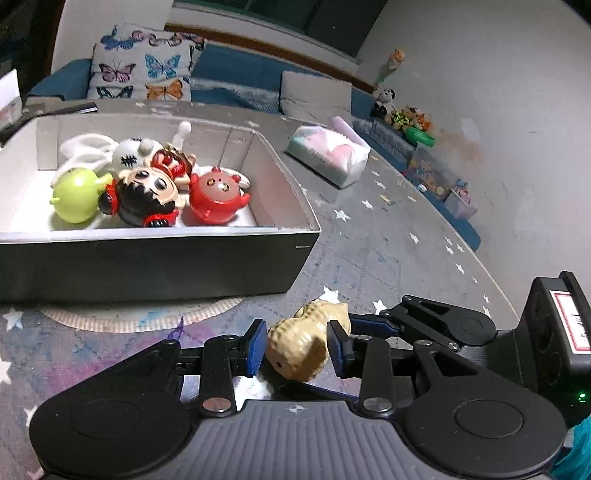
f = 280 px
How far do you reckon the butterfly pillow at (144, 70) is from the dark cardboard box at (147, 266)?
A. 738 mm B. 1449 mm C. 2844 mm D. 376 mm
B
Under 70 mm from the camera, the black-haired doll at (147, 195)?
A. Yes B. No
B
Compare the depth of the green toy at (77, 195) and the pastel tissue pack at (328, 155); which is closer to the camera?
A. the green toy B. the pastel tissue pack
A
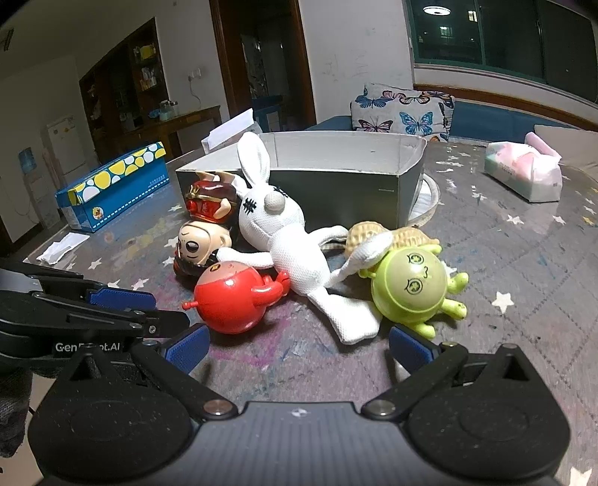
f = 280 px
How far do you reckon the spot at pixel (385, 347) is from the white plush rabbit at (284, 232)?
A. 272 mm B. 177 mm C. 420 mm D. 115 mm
D
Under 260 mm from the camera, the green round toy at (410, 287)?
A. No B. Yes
B
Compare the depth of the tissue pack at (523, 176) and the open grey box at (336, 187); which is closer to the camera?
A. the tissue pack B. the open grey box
B
